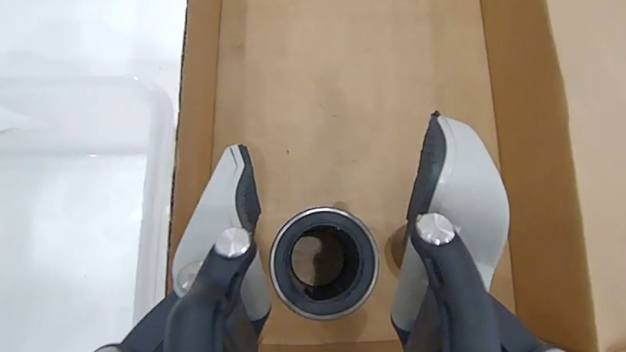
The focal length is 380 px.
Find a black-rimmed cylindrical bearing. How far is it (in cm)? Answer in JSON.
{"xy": [319, 223], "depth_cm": 17.9}
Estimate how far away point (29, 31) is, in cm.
25.7
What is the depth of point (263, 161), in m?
0.251
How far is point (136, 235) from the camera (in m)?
0.235
